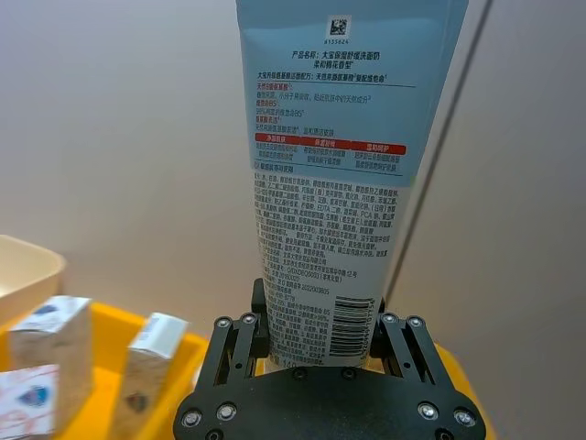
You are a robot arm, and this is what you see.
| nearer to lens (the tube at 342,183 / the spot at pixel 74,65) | tube at 342,183 |
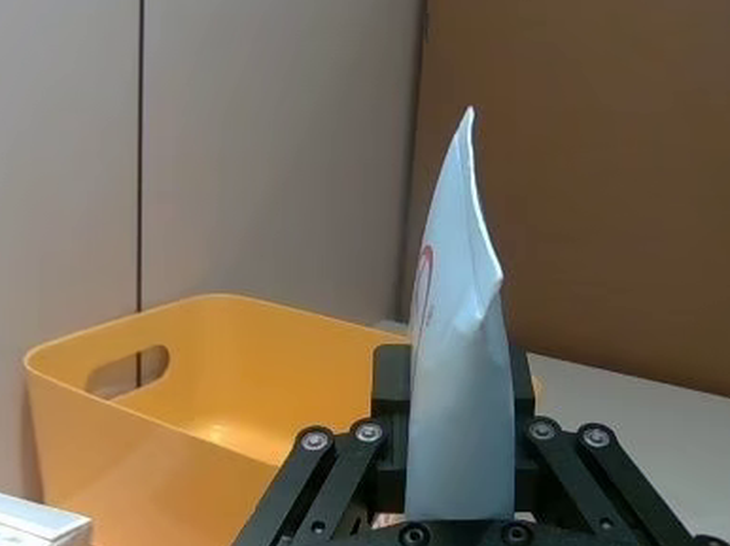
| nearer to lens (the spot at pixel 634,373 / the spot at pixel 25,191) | spot at pixel 25,191 |
